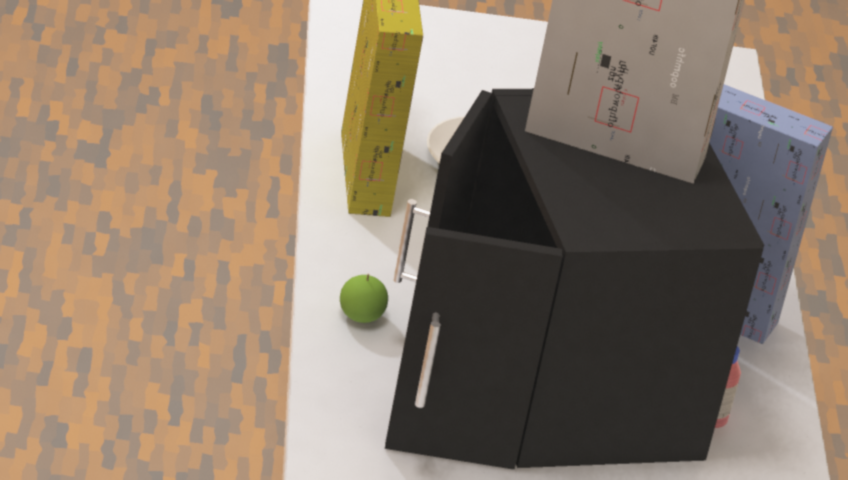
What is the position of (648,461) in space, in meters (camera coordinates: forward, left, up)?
(3.638, -0.268, -0.265)

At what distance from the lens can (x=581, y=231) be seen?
3.45m

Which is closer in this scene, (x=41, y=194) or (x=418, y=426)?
(x=418, y=426)

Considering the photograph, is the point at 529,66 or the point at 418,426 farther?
the point at 529,66

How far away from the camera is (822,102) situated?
6106 mm

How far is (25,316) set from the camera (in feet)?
16.89

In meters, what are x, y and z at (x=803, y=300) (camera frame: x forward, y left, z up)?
(5.539, -0.691, -0.110)

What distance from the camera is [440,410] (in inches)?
139.44

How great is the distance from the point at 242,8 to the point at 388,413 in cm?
252.6

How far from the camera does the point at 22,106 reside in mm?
5656

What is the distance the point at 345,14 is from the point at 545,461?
3.262 feet

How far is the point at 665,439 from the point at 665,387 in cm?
8.2

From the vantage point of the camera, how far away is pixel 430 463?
3.58 m

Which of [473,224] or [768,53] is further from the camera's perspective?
[768,53]

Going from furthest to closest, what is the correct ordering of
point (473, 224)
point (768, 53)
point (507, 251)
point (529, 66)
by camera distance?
point (768, 53), point (529, 66), point (473, 224), point (507, 251)

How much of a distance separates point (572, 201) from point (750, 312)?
45.4 centimetres

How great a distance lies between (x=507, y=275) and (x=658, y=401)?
0.932ft

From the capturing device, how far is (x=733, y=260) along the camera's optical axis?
3.48 metres

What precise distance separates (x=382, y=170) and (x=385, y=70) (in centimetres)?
15.4

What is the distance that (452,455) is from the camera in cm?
357.9

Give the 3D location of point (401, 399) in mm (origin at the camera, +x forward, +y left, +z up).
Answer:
(3536, 26, -185)

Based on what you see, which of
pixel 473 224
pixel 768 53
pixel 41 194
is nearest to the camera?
pixel 473 224

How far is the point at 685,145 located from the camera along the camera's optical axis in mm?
3538
